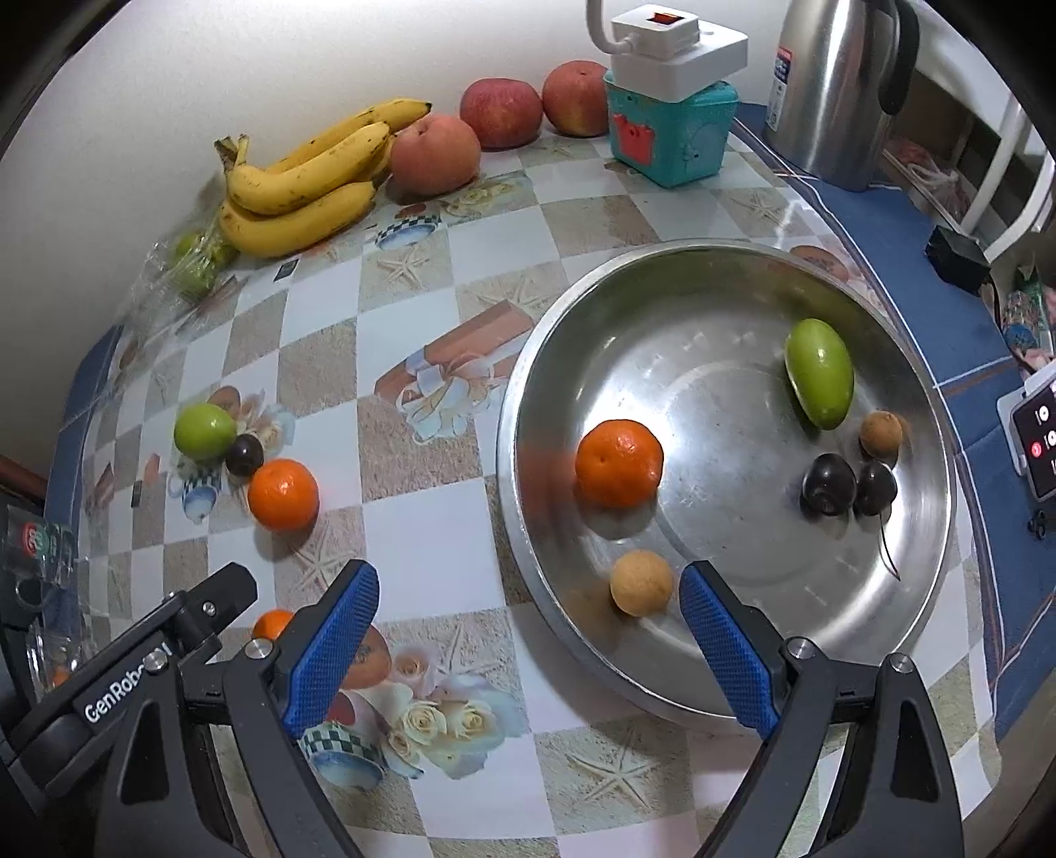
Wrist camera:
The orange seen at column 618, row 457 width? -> I'd estimate 3.5 centimetres.
